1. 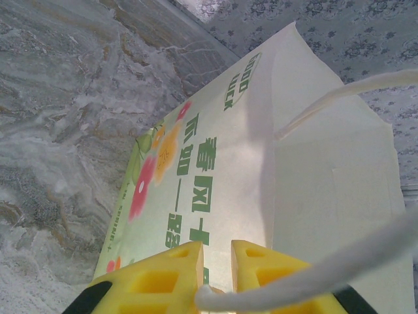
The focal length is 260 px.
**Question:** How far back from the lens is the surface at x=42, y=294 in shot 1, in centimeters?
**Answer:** Approximately 26.1 centimetres

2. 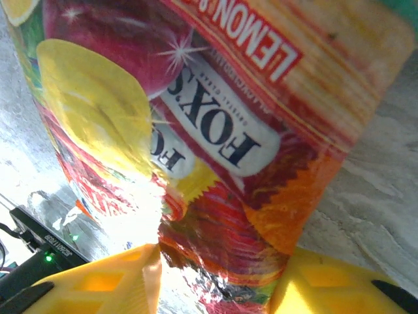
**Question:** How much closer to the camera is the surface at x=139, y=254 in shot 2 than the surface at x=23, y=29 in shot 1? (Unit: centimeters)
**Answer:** 21.0 centimetres

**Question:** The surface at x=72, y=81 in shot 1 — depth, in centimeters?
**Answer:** Approximately 31.2 centimetres

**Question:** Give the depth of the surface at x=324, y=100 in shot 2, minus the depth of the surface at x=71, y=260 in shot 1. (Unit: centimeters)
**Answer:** -23.5 centimetres

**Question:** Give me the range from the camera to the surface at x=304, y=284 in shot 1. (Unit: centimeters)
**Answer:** Approximately 6.0 centimetres

